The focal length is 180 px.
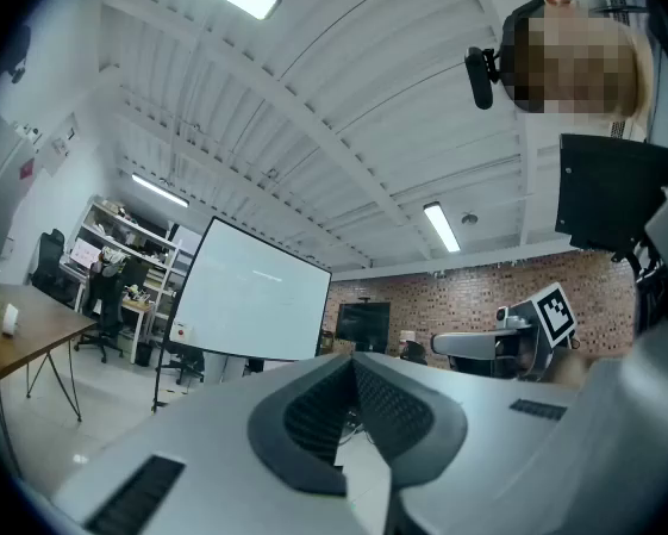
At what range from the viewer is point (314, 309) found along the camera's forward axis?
2.002 m

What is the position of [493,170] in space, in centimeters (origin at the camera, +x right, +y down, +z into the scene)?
(211.9, -130.3, 167.9)

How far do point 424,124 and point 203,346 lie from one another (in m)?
2.999

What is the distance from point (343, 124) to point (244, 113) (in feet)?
4.214

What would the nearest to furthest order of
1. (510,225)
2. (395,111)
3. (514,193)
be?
1. (395,111)
2. (514,193)
3. (510,225)

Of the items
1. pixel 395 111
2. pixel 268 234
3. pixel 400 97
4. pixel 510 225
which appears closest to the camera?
pixel 400 97

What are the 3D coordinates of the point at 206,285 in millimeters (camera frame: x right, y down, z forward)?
(-1014, 147, 1296)

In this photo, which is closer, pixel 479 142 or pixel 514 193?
pixel 479 142

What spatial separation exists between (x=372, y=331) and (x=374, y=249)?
7.002 ft

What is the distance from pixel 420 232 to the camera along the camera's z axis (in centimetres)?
346.2

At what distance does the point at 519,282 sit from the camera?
2410 mm

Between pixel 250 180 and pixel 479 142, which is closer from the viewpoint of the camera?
pixel 479 142

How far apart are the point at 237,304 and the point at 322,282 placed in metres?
0.965

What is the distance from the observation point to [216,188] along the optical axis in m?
3.375

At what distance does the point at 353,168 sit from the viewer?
2143 mm

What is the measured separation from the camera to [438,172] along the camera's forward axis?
2.040m

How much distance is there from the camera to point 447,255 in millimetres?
3694

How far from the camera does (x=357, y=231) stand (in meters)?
3.919

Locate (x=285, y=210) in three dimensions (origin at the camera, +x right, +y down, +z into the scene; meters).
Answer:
(-0.998, -1.146, 3.503)

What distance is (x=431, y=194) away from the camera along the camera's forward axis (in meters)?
2.454

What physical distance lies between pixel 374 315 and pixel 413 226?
1.937 metres

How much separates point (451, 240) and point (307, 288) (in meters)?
2.414

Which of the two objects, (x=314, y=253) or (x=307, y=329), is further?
(x=314, y=253)
